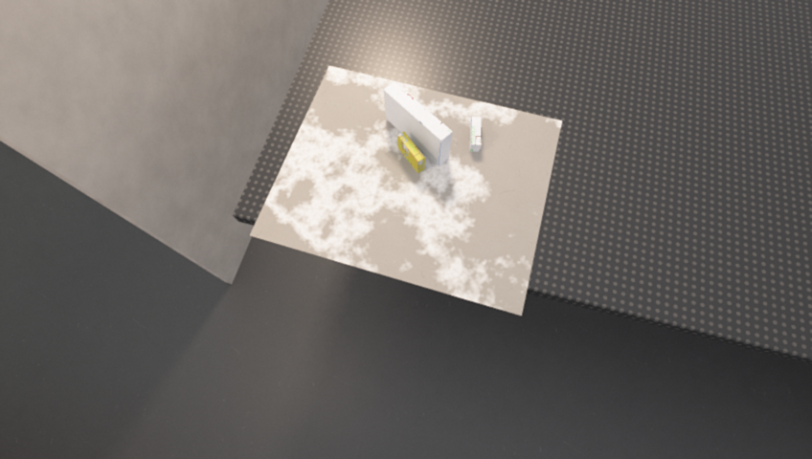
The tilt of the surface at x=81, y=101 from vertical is 0 deg.
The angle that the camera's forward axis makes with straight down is 22 deg.
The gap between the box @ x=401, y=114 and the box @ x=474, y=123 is 36 millimeters.
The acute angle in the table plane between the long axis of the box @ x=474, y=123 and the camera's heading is 6 deg.
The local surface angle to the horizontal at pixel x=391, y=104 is 90 deg.
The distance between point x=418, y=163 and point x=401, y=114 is 81 millimeters.
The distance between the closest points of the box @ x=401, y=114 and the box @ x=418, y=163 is 11 millimeters.
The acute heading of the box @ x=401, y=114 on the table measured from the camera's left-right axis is 47 deg.
